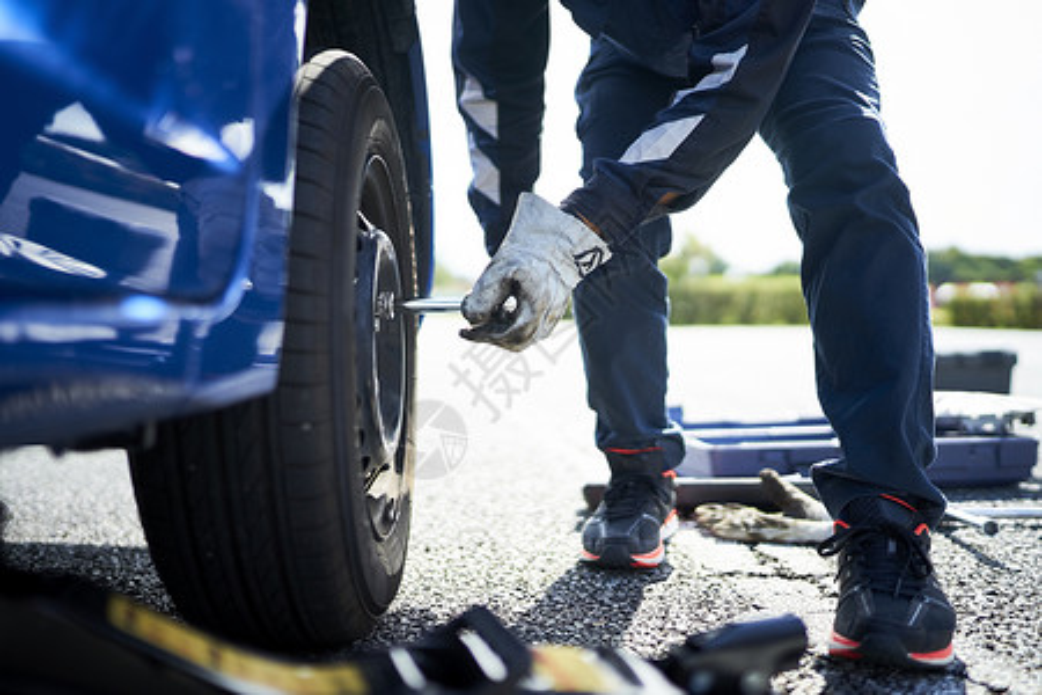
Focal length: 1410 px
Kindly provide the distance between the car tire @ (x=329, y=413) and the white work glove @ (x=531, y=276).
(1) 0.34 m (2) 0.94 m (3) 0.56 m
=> (1)
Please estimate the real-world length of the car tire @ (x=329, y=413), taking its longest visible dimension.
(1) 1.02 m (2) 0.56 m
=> (2)
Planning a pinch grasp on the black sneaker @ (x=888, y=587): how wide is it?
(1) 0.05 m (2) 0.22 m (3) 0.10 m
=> (3)
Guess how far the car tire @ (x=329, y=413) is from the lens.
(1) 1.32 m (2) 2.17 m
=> (1)
